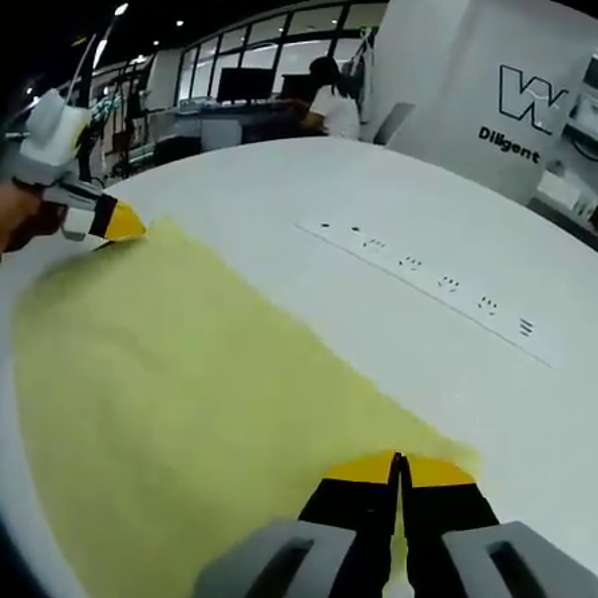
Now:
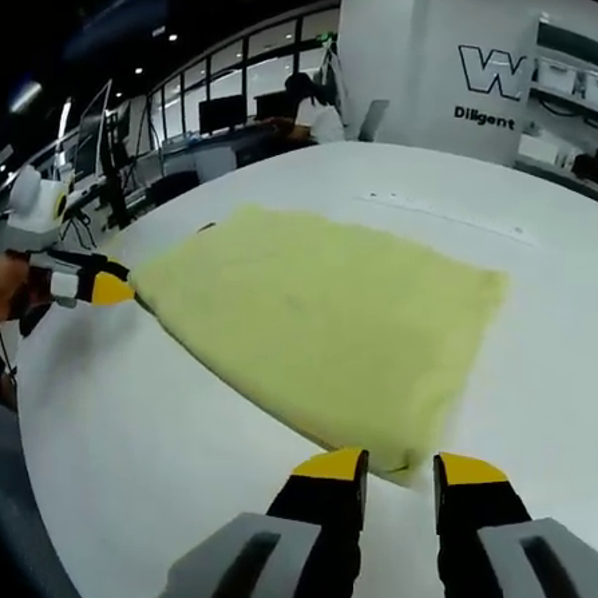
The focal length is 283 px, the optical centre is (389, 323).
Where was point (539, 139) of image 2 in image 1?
[562, 180]
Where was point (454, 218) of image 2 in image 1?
[430, 289]
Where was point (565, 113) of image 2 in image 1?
[595, 157]
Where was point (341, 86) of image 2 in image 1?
[369, 81]
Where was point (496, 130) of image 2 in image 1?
[519, 160]
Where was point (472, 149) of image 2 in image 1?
[489, 174]
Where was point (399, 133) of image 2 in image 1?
[416, 142]
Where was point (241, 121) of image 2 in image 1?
[262, 96]
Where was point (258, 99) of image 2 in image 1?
[286, 78]
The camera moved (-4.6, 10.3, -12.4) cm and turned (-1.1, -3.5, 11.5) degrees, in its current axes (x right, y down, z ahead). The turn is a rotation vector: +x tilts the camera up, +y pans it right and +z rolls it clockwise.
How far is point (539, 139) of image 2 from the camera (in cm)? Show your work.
Same point in image 1: (562, 180)
Lens distortion: too large to triangulate
Depth ~ 138.7 cm
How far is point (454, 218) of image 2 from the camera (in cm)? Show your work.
Same point in image 1: (430, 289)
Lens distortion: too large to triangulate
Depth ~ 36.8 cm
